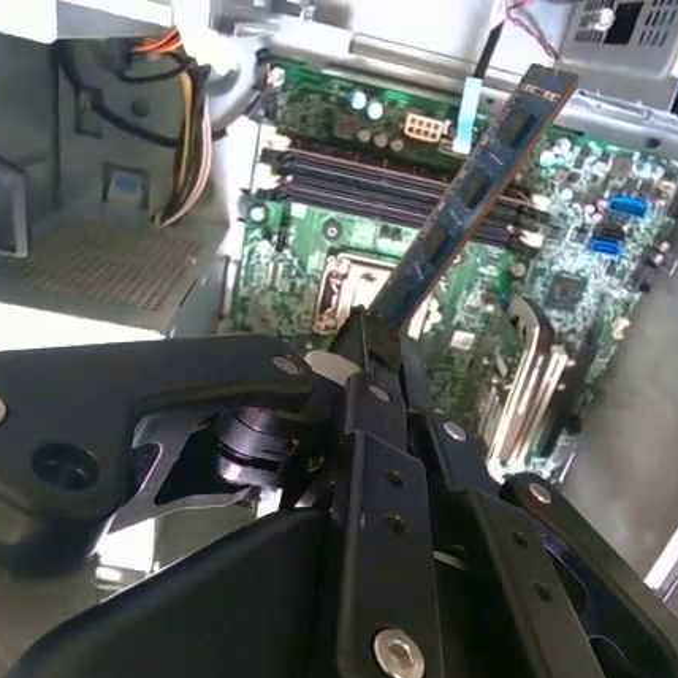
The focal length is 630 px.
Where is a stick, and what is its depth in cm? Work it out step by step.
Location: (482, 175)
Endpoints: (378, 330), (557, 70)
Apparent span = sqrt((557 - 378)**2 + (330 - 70)**2) = 316 px
Real span ~ 7.3 cm
Distance from the camera = focal length * real span / apparent span = 630 * 7.3 / 316 = 14.6 cm
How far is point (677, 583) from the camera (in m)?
0.289
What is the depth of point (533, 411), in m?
0.409
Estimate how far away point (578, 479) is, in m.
0.429
